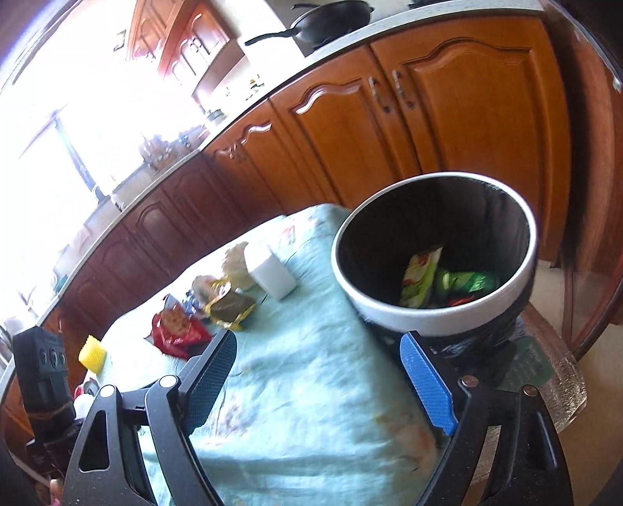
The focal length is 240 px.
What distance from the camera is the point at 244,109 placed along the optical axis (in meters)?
0.786

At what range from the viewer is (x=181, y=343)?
241 millimetres

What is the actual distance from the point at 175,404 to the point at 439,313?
0.143m

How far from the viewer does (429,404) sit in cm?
7.1

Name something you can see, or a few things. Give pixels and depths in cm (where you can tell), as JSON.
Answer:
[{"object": "white-rimmed bin", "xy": [436, 323], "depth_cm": 13.7}, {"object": "pan", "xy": [331, 20]}, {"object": "green wrapper", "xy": [475, 282], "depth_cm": 22.8}, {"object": "yellow sponge", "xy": [93, 352]}, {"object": "green-yellow packet", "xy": [420, 276], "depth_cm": 26.5}]

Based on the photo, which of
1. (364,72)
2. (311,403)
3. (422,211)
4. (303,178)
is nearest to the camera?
(311,403)

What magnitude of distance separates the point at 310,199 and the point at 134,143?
1.719 meters

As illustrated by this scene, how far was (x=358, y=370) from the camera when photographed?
0.155 m

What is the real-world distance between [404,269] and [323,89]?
1.906 feet

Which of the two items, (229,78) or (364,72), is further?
(229,78)

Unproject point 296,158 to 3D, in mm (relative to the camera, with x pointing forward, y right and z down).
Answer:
(866, -75, -421)

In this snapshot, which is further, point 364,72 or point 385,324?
point 364,72

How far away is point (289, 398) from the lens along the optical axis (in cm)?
16.1

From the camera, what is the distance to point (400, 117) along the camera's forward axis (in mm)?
497

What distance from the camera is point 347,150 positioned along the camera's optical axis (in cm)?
69.5

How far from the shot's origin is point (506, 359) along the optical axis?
0.471 ft

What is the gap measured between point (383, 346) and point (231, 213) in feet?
5.137

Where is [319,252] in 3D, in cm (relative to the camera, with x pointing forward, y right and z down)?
(27.6, 0.4, -1.7)
